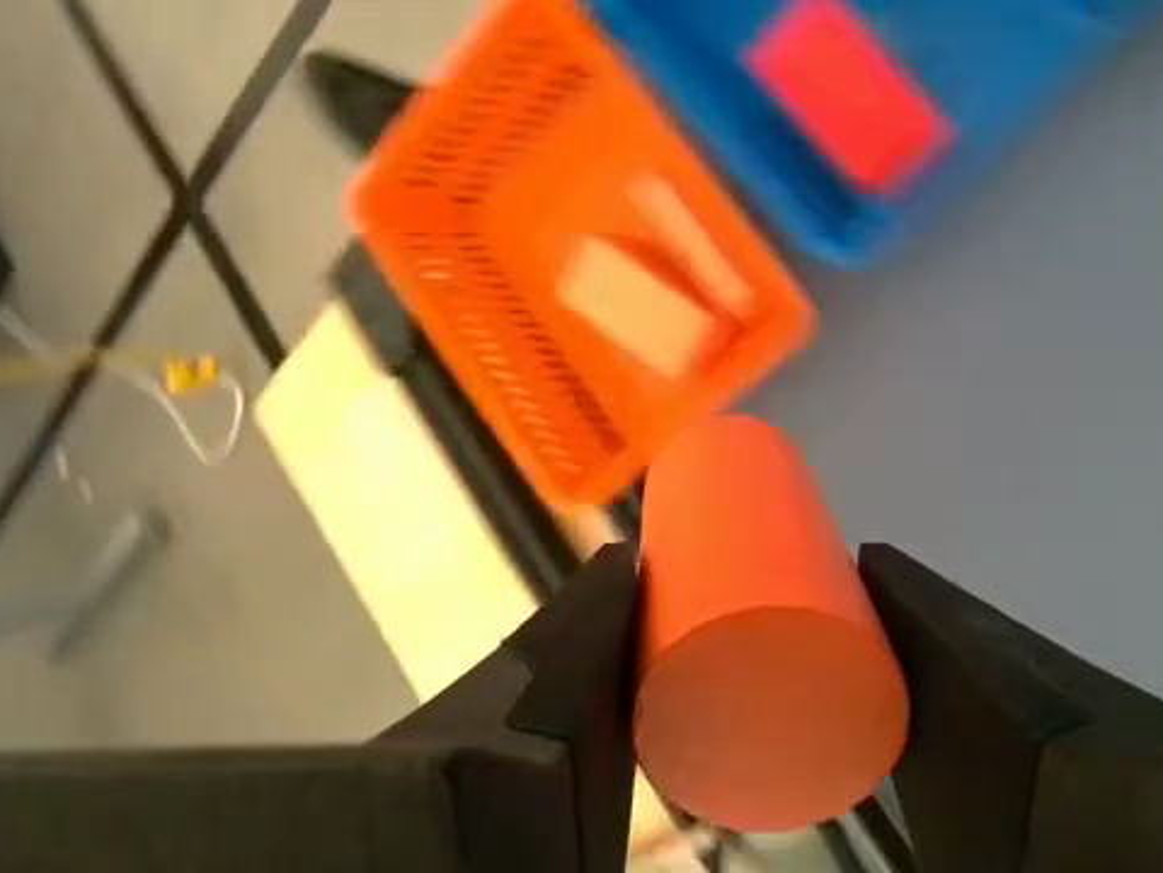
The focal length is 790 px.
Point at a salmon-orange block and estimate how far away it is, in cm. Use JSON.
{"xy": [749, 655], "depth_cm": 8.1}
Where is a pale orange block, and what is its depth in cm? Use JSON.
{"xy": [652, 277], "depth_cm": 28.6}
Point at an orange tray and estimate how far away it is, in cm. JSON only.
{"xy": [551, 316], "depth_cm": 33.3}
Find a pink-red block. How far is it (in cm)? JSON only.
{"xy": [849, 98], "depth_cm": 24.7}
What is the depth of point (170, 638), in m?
2.079
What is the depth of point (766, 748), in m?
0.085
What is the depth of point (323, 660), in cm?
179.9
